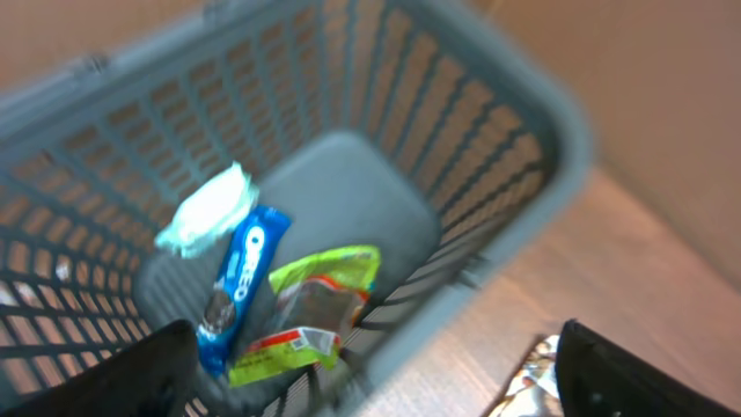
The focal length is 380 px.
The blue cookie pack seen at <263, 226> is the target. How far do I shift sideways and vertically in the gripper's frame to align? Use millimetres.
Left by 132 mm, then down by 147 mm.
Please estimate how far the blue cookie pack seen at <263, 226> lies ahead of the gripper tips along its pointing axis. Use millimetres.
330 mm.
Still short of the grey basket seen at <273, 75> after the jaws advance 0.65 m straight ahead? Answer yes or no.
No.
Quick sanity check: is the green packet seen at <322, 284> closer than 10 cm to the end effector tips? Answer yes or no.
No.
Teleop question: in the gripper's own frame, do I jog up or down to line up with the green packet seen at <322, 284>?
Down.
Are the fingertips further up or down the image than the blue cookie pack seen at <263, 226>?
Down.
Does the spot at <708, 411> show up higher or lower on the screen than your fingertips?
Lower.
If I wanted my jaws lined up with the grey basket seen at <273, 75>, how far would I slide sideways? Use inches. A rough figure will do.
Left by 4 in.
